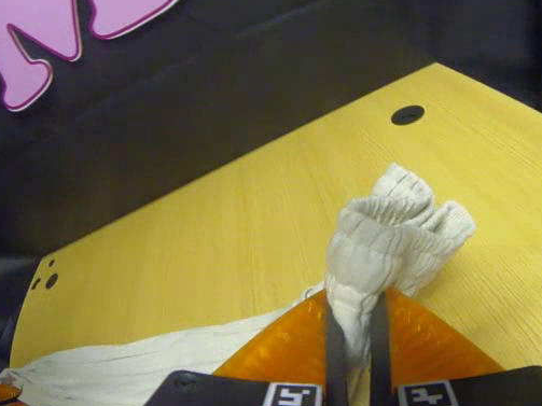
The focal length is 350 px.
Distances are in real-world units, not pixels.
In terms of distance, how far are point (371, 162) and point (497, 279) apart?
261 mm

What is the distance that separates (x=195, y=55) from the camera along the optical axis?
0.486 metres

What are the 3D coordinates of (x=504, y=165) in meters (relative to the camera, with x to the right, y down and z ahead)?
(0.261, -0.040, 0.322)

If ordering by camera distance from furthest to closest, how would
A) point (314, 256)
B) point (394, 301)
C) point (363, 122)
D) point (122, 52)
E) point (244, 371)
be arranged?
1. point (363, 122)
2. point (122, 52)
3. point (314, 256)
4. point (394, 301)
5. point (244, 371)

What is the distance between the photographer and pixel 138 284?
51.7cm

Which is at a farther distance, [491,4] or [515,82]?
[515,82]

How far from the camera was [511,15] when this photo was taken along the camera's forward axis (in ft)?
1.398

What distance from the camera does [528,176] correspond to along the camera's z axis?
0.961ft

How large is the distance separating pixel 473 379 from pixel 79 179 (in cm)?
71.2

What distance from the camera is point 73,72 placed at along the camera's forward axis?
46.0 centimetres

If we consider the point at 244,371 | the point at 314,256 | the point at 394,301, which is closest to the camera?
the point at 244,371

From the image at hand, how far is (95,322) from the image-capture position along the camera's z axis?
49.8 centimetres

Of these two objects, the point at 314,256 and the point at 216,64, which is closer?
the point at 314,256

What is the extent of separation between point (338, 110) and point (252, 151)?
184mm

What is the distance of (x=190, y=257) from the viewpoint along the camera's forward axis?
0.500 meters

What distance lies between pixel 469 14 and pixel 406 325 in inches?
25.80

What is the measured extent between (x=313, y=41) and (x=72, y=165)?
1.698ft

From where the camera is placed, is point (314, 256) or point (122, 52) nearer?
point (314, 256)

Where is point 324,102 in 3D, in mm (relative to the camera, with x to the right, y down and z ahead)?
(95, -205, 594)

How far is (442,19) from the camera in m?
0.502

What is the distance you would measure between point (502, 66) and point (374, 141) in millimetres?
355

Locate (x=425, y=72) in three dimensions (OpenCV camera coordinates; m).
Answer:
(0.289, -0.280, 0.565)

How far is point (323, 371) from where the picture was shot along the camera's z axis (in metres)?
0.086
